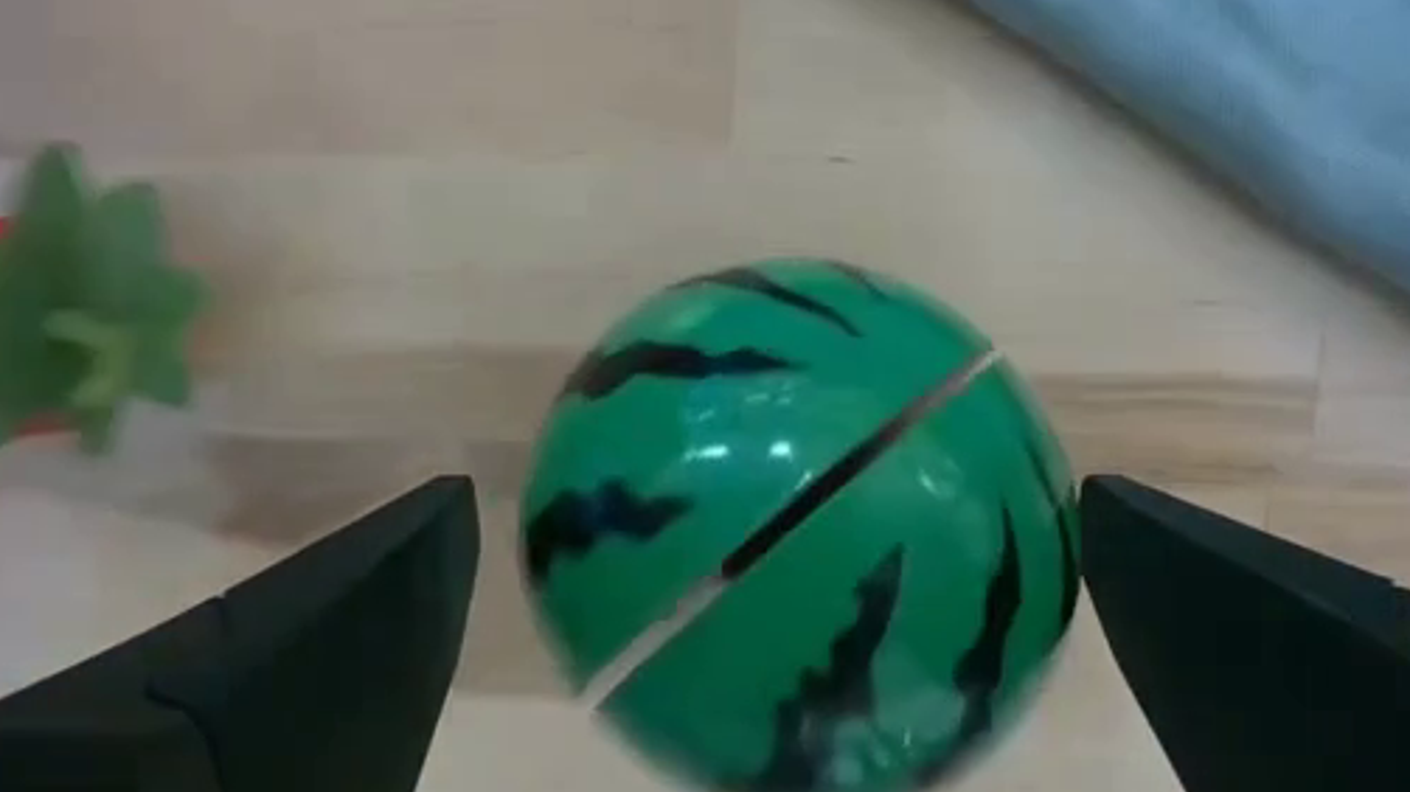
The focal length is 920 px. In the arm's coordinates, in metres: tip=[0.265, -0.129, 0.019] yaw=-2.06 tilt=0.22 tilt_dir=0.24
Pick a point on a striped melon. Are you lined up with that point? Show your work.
Striped melon: pixel (799, 526)
Spot straight below the gripper: (808, 515)
Gap right in the picture ~ 0.000 m
Gap up in the picture ~ 0.008 m
Picture right, in the arm's axes = (cos(yaw), sin(yaw)) = (cos(-2.06), sin(-2.06)) = (-0.470, -0.883)
Picture up, in the arm's axes = (-sin(yaw), cos(yaw)) = (0.883, -0.470)
Move = gap right * picture right + gap up * picture up = 0.000 * (-0.470, -0.883) + 0.008 * (0.883, -0.470) = (0.007, -0.004) m
Target = tip + move = (0.265, -0.129) + (0.007, -0.004) = (0.272, -0.133) m
Distance to move = sqrt(0.007**2 + (-0.004)**2) = 0.008 m
Lined up (within 0.02 m)? 0.008 < 0.02, so yes
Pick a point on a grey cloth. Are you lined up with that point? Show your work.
Grey cloth: pixel (1285, 54)
Spot straight below the gripper: (808, 515)
Gap right in the picture ~ 0.055 m
Gap up in the picture ~ 0.054 m
Picture right, in the arm's axes = (cos(yaw), sin(yaw)) = (cos(-2.06), sin(-2.06)) = (-0.470, -0.883)
Picture up, in the arm's axes = (-sin(yaw), cos(yaw)) = (0.883, -0.470)
Move = gap right * picture right + gap up * picture up = 0.055 * (-0.470, -0.883) + 0.054 * (0.883, -0.470) = (0.022, -0.074) m
Target = tip + move = (0.265, -0.129) + (0.022, -0.074) = (0.287, -0.203) m
Distance to move = sqrt(0.022**2 + (-0.074)**2) = 0.077 m
Lined up (within 0.02 m)? 0.077 >= 0.02, so no
